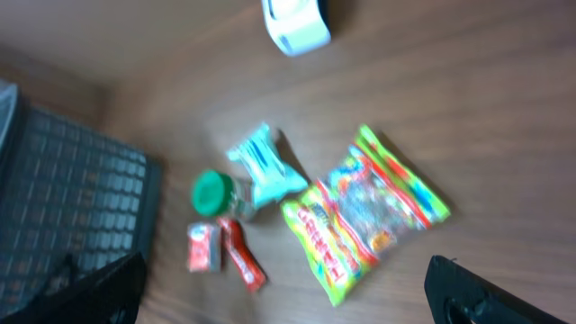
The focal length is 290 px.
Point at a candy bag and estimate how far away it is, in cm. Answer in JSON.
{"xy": [371, 203], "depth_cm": 33.8}
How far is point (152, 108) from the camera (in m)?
0.728
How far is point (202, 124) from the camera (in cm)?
59.9
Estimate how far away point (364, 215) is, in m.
0.342
